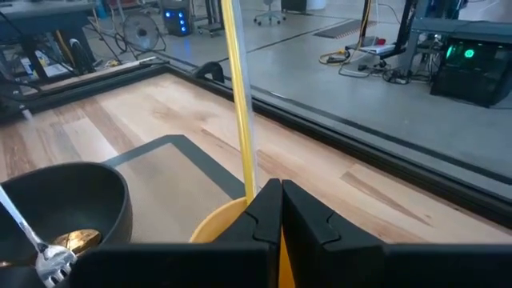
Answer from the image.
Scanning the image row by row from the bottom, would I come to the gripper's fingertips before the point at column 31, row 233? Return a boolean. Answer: false
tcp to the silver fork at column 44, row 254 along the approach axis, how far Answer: 7.3 cm
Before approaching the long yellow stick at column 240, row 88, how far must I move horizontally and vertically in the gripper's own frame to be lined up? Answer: left: 1.9 cm and up: 3.6 cm
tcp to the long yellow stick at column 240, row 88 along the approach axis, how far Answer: 4.4 cm
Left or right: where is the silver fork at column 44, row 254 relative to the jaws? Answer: left
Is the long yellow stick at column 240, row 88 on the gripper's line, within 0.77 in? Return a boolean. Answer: false
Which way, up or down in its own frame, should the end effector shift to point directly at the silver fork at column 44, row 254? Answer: down
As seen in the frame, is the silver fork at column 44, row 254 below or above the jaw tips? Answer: below
